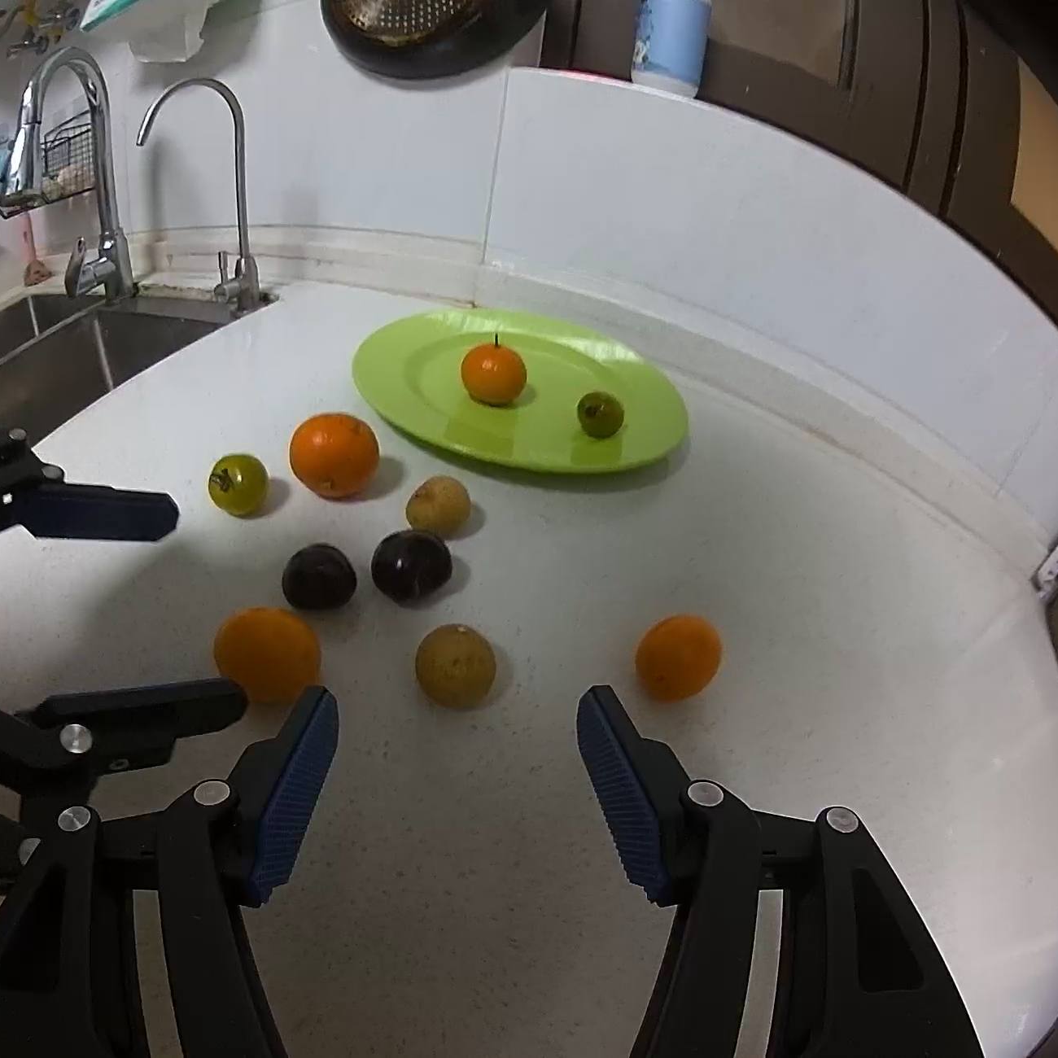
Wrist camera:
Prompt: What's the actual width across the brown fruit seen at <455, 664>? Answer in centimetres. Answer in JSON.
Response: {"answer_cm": 2.7}

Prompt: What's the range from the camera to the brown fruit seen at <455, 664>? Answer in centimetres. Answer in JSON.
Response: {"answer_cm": 15.5}

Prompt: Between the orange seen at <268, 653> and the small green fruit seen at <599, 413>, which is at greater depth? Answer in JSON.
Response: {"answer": "small green fruit"}

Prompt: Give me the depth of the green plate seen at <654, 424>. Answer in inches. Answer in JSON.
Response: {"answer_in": 11.3}

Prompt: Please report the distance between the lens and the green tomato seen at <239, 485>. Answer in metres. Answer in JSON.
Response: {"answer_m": 0.207}

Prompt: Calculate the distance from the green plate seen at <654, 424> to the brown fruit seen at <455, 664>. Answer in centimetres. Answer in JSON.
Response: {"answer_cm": 21.5}

